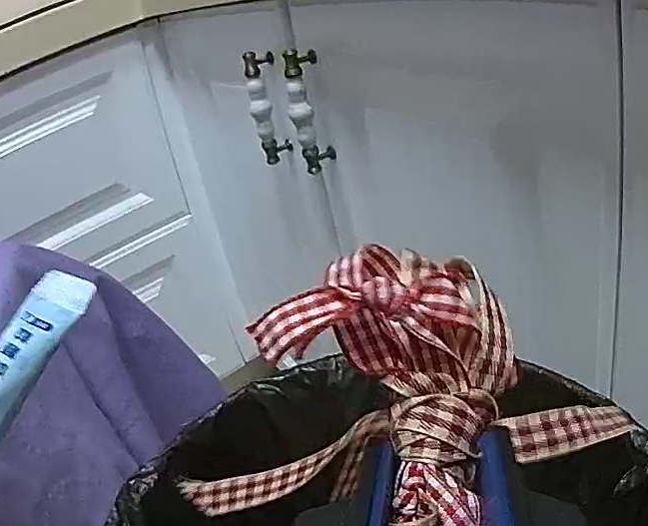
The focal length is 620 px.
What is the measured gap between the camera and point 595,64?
11.29 inches

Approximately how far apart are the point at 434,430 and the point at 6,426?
123 mm

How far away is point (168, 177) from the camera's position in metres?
0.948

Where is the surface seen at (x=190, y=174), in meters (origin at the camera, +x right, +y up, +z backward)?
(-0.216, 0.141, -0.959)

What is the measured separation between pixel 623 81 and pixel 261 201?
0.555 m

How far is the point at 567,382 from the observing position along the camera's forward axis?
0.280m

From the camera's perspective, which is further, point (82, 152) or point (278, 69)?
point (82, 152)

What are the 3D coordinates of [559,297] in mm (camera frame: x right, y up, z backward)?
(157, -23, -390)

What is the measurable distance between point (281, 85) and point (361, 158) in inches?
4.79

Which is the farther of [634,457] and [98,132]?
[98,132]

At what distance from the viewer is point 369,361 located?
0.438 feet

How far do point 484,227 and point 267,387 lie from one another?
19.5 cm

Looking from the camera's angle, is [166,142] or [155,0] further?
[166,142]

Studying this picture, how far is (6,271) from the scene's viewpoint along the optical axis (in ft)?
1.375

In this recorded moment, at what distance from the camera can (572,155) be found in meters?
0.330

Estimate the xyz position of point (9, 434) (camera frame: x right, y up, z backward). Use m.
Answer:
(-0.169, -0.084, -0.283)

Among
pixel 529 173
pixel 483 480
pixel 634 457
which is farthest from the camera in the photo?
pixel 529 173

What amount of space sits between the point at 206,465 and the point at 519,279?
24.7cm

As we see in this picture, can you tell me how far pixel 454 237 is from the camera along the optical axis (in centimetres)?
46.4

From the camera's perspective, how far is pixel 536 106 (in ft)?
1.106

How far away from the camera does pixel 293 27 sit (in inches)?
20.94

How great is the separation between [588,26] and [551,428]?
23.6 centimetres

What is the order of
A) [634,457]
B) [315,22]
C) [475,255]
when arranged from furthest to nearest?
1. [315,22]
2. [475,255]
3. [634,457]
